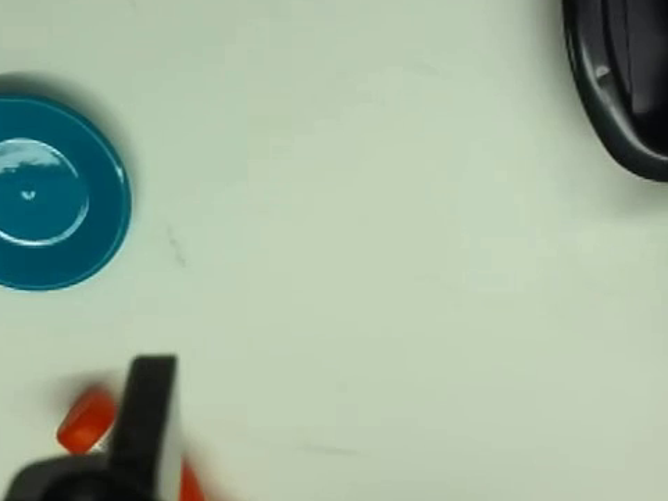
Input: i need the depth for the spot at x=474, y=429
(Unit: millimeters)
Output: Somewhere near 520 mm.
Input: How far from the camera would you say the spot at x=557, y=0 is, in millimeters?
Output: 446 mm or so.
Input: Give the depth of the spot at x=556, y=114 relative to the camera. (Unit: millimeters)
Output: Estimated at 463 mm.
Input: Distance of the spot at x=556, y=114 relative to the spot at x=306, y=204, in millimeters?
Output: About 119 mm.
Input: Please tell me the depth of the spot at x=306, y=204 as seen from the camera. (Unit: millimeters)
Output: It's 475 mm away.
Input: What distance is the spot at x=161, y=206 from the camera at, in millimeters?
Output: Maybe 475 mm.
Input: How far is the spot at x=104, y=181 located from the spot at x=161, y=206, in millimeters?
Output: Straight line: 29 mm.
